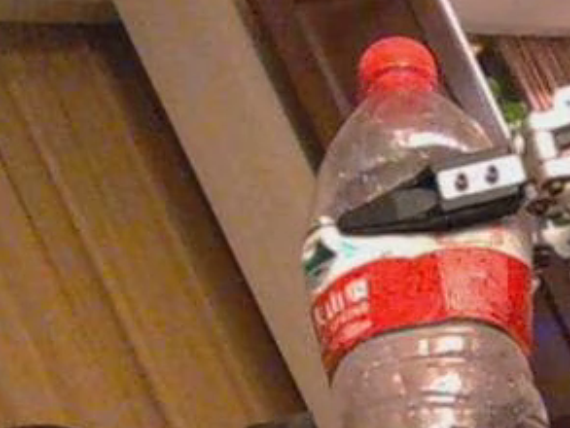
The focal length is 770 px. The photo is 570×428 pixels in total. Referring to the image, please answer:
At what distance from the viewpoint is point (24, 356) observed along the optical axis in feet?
7.698

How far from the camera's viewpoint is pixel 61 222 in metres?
2.622

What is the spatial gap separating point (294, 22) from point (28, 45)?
107.3cm

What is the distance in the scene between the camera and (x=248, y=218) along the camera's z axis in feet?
8.023

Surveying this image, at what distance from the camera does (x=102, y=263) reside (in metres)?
2.649

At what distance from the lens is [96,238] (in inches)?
105.53

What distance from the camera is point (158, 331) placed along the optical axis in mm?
2678

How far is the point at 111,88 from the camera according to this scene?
3001 millimetres

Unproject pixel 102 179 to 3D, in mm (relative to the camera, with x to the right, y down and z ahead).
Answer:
(-617, -114, 2802)

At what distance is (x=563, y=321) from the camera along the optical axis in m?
2.423

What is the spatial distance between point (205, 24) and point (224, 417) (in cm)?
131.1

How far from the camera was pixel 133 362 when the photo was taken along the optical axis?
2.570m

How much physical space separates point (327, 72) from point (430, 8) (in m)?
0.607

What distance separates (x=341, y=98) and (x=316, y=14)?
0.901ft

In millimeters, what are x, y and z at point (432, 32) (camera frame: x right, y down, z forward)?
(505, -619, 2589)

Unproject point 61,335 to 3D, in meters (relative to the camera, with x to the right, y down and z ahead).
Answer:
(-0.666, 0.372, 2.448)
